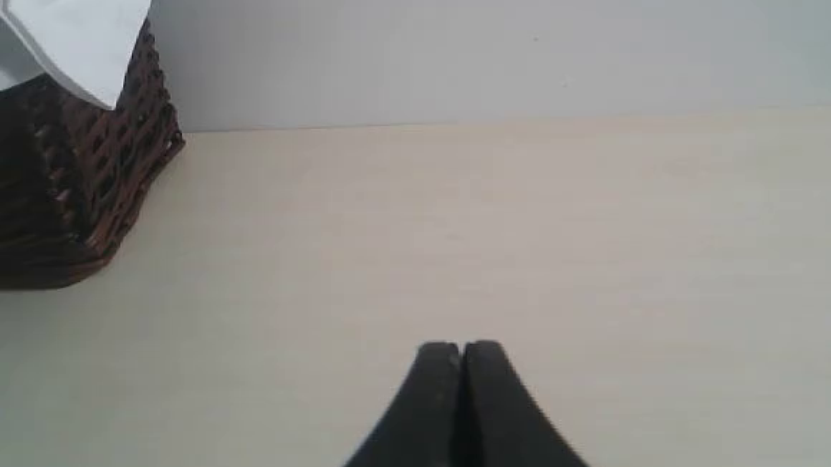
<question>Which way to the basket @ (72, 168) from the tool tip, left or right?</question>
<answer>left</answer>
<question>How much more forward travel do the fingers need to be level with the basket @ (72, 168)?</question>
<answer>12.9 inches</answer>
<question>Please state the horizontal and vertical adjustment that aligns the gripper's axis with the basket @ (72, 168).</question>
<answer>left 9.3 inches and down 2.6 inches</answer>
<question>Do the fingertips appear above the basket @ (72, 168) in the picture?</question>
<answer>no</answer>
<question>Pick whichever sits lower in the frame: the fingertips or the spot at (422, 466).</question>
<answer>the spot at (422, 466)</answer>
